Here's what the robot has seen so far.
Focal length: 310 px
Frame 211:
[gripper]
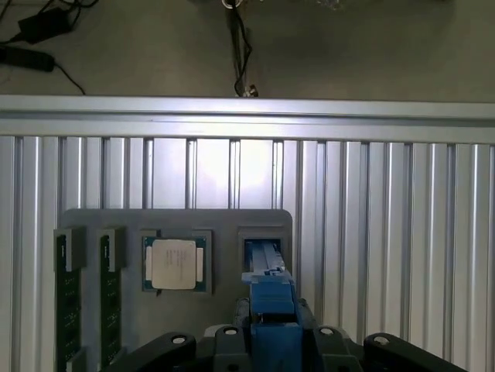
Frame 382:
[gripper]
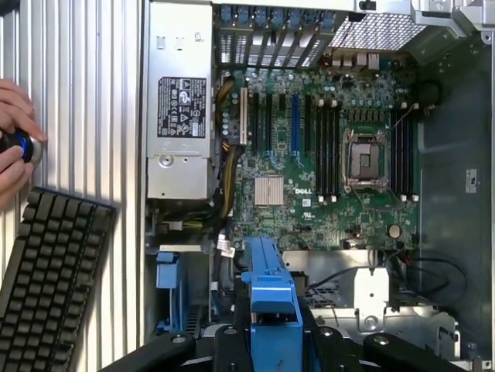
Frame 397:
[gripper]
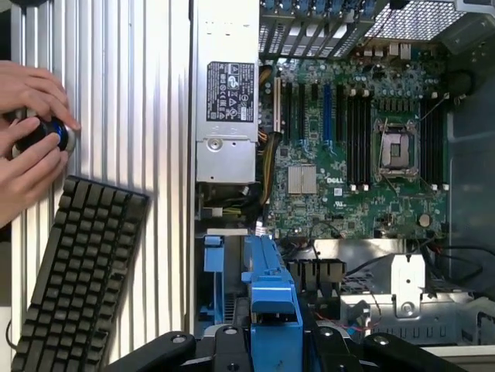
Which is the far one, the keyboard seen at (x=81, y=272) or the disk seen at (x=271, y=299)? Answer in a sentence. That would be the keyboard.
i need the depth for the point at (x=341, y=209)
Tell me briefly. Approximately 0.485 meters.
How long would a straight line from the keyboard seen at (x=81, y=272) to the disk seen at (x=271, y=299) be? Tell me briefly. Close to 0.414 meters.
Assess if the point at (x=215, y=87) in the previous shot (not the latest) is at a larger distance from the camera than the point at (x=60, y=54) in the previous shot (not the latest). No
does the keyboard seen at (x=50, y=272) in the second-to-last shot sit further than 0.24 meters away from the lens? Yes
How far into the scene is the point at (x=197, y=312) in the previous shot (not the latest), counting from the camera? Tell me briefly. 0.441 meters, roughly.
